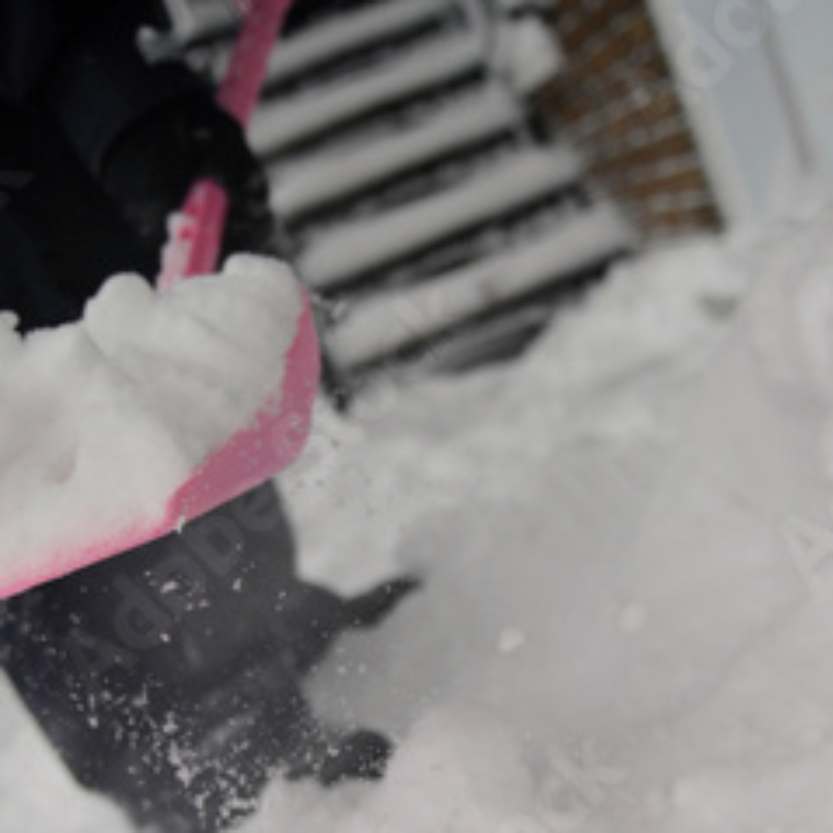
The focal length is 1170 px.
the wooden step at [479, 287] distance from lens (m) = 2.429
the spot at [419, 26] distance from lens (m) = 2.799
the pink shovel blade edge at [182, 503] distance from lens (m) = 0.763
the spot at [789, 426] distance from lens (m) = 1.175
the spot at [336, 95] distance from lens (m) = 2.700
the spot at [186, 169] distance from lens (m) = 1.027
